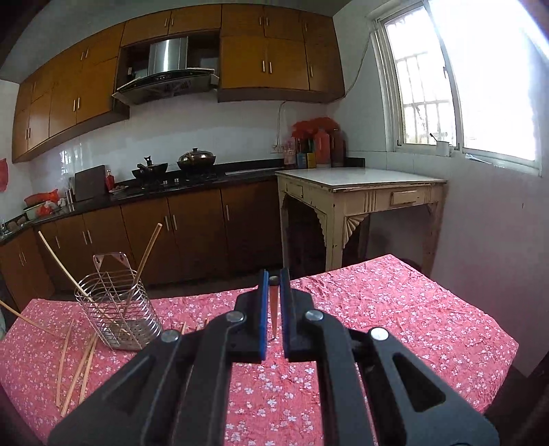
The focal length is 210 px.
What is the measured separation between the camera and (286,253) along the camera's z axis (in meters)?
1.524

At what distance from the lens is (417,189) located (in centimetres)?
80.7

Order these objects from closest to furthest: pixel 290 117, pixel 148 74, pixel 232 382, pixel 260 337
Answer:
pixel 260 337
pixel 232 382
pixel 148 74
pixel 290 117

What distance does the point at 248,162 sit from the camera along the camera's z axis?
189.7 centimetres

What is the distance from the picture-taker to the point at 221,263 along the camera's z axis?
1.529m

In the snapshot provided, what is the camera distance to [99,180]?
1455 mm

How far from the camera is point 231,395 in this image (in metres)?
0.216

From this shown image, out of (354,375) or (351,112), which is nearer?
(354,375)

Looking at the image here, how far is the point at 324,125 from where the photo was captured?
1.778 metres

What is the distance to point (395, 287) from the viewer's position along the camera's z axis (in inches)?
16.76

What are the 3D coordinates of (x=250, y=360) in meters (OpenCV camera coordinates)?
(-0.009, 0.050, 0.065)

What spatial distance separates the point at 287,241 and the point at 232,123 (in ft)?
3.877

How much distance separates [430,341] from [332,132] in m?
1.784

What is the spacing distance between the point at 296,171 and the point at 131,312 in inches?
47.77

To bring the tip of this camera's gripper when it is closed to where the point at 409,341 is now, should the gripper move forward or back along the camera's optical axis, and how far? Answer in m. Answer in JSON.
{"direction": "forward", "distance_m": 0.140}

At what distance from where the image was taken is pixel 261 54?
129.9cm

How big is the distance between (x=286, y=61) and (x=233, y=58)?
440mm

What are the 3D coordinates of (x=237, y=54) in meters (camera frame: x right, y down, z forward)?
(-0.283, -1.342, 1.249)

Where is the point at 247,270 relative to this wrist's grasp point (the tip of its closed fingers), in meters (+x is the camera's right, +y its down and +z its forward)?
(-0.208, 0.323, 1.480)

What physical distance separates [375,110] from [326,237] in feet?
3.945

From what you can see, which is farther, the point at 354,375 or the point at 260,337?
the point at 260,337

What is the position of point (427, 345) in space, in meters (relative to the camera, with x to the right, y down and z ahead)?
(0.264, 0.211, 0.245)

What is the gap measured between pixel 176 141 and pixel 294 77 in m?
1.170

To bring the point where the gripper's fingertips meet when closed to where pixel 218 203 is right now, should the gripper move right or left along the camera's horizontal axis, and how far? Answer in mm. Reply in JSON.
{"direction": "left", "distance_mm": 375}

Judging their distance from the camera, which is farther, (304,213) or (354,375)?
(304,213)

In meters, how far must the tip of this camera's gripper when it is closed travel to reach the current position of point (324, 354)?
0.073

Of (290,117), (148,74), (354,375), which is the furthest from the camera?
(290,117)
